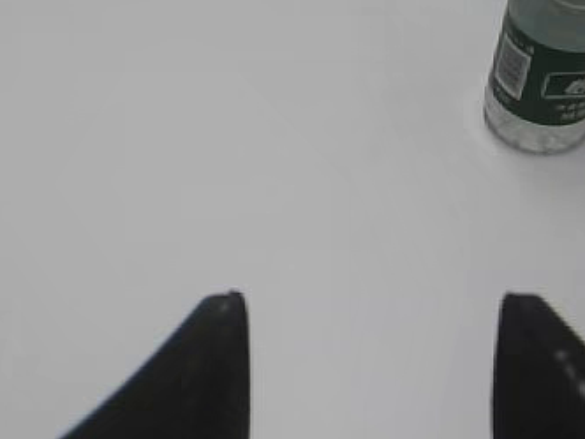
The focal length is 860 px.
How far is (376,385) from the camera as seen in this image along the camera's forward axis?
0.375 metres

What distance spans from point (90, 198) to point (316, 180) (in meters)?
0.111

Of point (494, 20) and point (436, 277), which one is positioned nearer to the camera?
point (436, 277)

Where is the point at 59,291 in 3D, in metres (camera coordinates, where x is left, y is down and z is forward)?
(0.104, 0.031, 0.404)

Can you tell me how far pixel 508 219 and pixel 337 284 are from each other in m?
0.093

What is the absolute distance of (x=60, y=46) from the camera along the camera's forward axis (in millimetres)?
496

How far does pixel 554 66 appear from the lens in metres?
0.394

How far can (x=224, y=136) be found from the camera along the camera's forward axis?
0.456 metres

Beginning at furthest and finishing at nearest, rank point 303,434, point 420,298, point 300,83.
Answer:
point 300,83
point 420,298
point 303,434

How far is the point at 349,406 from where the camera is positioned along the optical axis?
1.216 ft

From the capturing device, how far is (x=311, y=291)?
1.319 feet

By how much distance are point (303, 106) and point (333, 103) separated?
17mm

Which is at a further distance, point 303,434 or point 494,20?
point 494,20

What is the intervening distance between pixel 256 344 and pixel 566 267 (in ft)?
0.491

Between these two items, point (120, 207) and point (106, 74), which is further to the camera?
point (106, 74)

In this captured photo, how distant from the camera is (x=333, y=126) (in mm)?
460

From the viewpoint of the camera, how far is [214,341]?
0.104 meters

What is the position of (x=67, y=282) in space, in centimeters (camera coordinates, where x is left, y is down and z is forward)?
(10.1, 2.8, 40.6)

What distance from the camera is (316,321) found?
1.290ft

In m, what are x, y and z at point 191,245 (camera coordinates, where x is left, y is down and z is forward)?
(0.048, 0.012, 0.417)

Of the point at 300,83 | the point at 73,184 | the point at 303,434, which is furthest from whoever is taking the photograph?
the point at 300,83

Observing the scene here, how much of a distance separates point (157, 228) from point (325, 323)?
0.310ft

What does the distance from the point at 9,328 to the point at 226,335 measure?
31.2 cm
